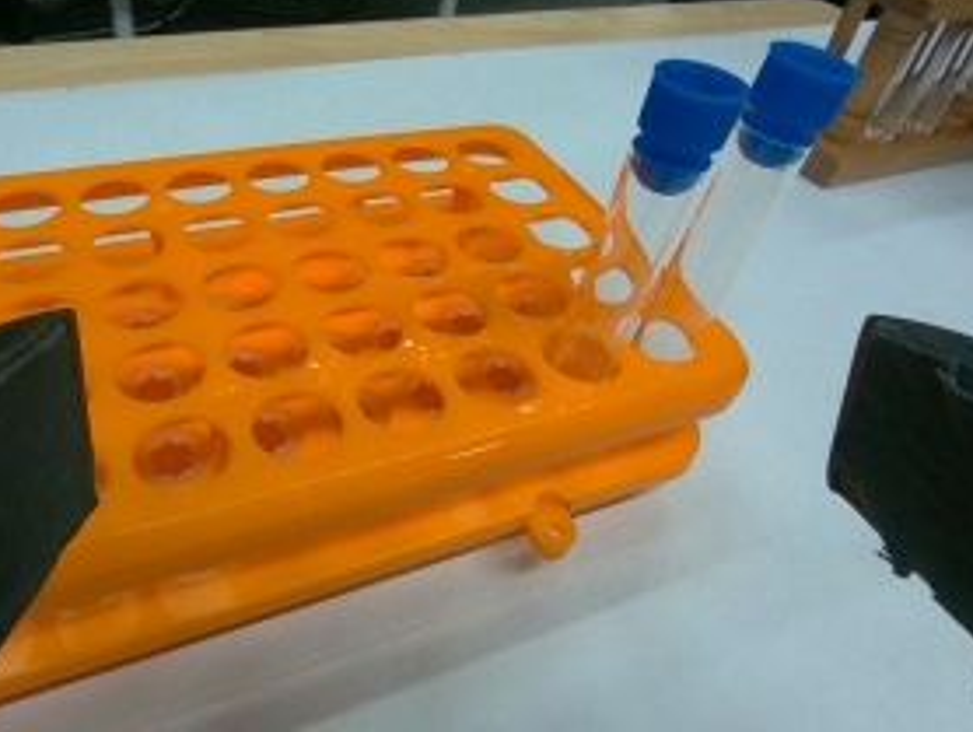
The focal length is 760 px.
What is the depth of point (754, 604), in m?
0.185
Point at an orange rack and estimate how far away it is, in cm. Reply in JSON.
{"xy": [320, 285], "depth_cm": 18.8}
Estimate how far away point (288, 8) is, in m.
2.021
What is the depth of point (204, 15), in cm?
192.8
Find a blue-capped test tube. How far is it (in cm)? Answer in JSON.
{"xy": [694, 92], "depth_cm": 12.5}
